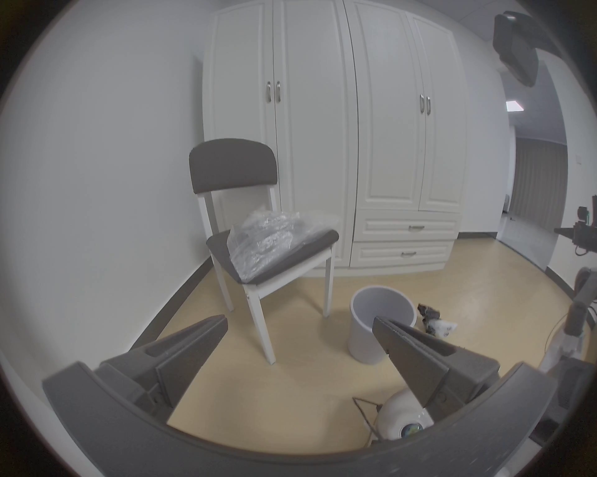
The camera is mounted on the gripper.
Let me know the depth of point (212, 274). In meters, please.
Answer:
1.088
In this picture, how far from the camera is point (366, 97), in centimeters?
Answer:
58.3
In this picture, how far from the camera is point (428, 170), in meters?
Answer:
0.705
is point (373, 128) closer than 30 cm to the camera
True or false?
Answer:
false
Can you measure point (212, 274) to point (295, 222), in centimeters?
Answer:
90.3
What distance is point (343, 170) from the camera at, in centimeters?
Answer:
75.0
